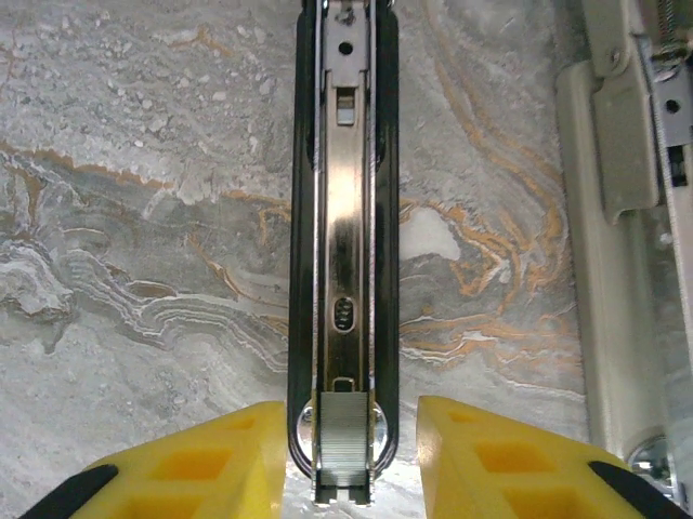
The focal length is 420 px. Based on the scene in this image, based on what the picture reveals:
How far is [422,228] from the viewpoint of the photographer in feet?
0.457

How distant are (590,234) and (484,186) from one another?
3.5 centimetres

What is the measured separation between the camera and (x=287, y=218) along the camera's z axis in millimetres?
141

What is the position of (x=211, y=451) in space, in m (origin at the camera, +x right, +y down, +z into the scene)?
(-0.023, 0.032, 0.071)

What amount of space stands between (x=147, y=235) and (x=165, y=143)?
0.031m

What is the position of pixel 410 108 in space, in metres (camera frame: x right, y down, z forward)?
(0.021, -0.049, 0.138)

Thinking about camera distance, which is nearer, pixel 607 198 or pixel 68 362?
pixel 607 198

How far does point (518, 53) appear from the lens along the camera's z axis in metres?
0.136

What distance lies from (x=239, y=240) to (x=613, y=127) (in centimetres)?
11.8

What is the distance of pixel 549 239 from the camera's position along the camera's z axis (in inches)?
5.44

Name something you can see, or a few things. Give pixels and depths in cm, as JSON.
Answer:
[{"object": "stapler", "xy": [345, 217], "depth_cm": 11.2}]

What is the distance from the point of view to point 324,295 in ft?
0.367

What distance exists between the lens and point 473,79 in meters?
0.137

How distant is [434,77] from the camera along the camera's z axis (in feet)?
0.449

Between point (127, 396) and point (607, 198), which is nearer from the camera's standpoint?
point (607, 198)

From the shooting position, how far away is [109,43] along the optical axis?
0.140m

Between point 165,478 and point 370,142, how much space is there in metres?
0.087
